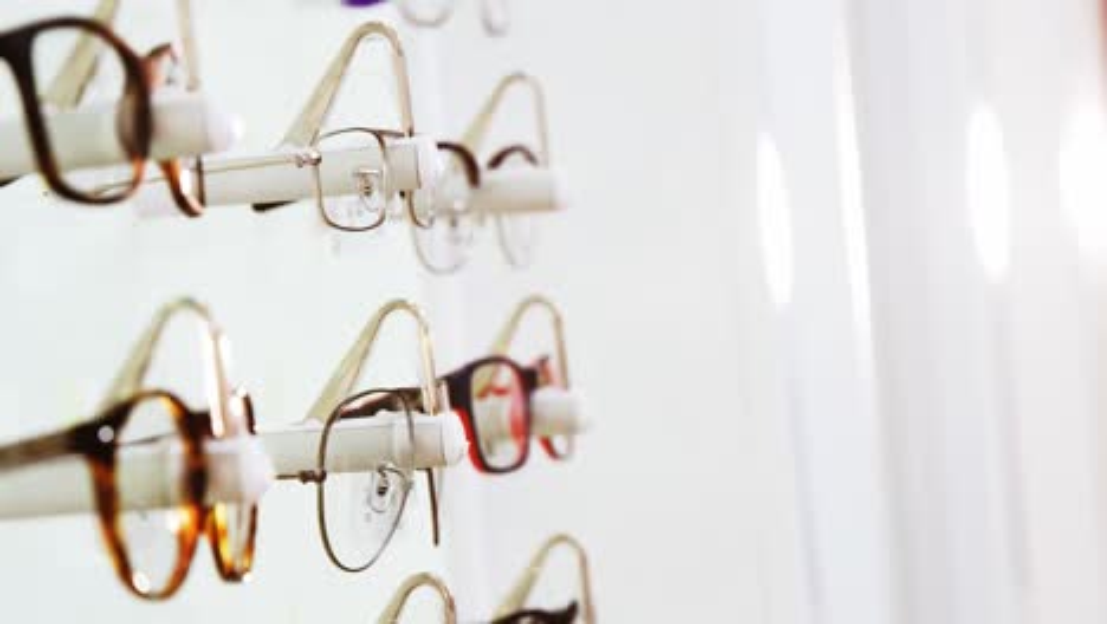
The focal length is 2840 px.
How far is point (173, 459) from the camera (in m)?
0.651
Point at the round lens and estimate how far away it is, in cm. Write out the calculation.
Position in the image: (157, 495)
Edge pixels: (152, 395), (159, 592)
Apparent size = √((159 − 152)² + (592 − 395)²) = 197 px
Actual size ≈ 4.5 cm
Depth = focal length × actual size / apparent size = 2840 × 4.5 / 197 = 64.9 cm
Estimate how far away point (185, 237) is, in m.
0.847
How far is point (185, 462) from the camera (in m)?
0.653
